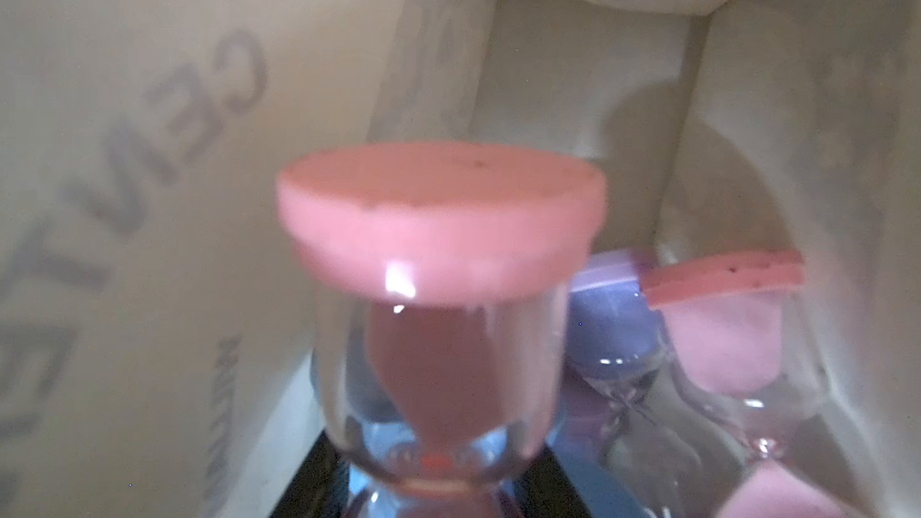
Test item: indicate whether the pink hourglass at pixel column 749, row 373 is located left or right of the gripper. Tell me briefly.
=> Right, no doubt.
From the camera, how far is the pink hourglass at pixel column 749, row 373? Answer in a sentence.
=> It's roughly 11.8 cm from the lens.
